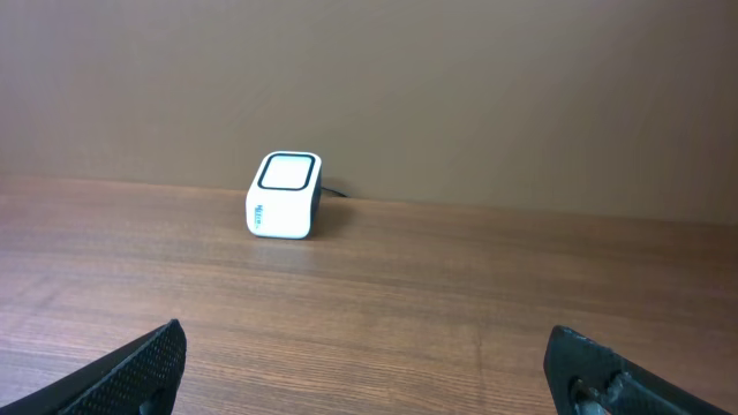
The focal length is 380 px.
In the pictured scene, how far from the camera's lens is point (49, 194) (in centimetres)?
64.4

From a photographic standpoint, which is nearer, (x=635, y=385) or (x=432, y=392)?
(x=635, y=385)

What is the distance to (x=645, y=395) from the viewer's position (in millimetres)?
61

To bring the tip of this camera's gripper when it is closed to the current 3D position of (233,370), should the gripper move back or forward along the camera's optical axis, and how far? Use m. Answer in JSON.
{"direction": "forward", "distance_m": 0.222}

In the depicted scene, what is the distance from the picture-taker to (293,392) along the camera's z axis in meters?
0.299

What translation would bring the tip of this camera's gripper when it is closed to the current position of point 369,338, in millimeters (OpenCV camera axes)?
(4, 91, 260)

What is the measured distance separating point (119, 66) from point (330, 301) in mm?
534

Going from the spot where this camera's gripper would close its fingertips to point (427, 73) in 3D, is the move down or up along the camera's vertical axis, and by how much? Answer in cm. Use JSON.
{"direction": "up", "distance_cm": 23.0}

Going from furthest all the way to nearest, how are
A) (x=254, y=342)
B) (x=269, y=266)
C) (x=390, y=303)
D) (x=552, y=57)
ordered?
(x=552, y=57) → (x=269, y=266) → (x=390, y=303) → (x=254, y=342)

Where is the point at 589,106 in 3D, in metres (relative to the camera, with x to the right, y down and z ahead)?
(0.325, -0.144, 0.537)

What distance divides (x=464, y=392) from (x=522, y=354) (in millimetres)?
75

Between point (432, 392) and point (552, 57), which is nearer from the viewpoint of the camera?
point (432, 392)

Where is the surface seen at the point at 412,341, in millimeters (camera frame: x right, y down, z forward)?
(44, 127, 351)

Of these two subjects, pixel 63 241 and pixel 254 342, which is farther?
pixel 63 241

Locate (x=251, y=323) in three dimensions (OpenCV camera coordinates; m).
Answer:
(-0.112, 0.116, 0.369)

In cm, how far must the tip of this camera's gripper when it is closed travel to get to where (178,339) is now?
4.6

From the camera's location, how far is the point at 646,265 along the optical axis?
0.477 m

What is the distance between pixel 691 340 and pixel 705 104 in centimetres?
35.2

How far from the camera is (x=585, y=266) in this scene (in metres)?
0.471

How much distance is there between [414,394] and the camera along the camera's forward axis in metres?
0.299

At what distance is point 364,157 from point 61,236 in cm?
44.9

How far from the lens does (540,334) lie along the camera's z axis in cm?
36.2

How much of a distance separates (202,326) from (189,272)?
103mm

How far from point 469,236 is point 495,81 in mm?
228

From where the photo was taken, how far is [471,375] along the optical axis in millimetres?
318

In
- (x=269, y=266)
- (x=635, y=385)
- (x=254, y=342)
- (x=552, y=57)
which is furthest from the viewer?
(x=552, y=57)

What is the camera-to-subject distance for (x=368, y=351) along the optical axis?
340mm
